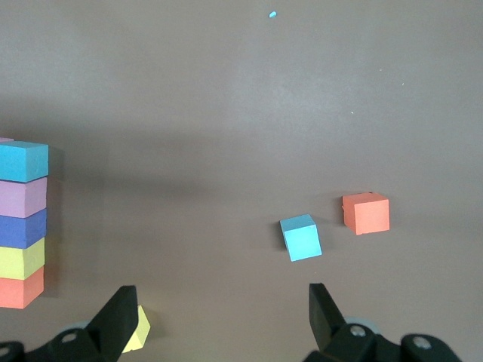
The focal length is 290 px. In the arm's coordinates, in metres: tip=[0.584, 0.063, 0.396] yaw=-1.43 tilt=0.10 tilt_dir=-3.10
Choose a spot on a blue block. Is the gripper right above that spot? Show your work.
Blue block: pixel (299, 229)
Where the gripper would land: (237, 169)
Error right in the picture ≈ 0.110 m
Error up in the picture ≈ -0.102 m
Picture right, in the arm's axes = (cos(yaw), sin(yaw)) = (cos(-1.43), sin(-1.43)) = (0.140, -0.990)
Picture up, in the arm's axes = (-sin(yaw), cos(yaw)) = (0.990, 0.140)
Move = error right × picture right + error up × picture up = 0.110 × (0.140, -0.990) + (-0.102) × (0.990, 0.140) = (-0.086, -0.123) m
Target = tip + move = (0.584, 0.063) + (-0.086, -0.123) = (0.498, -0.060) m
Length of the move = √((-0.086)² + (-0.123)²) = 0.150 m
Lined up (within 0.02 m)? 0.150 ≥ 0.02, so no
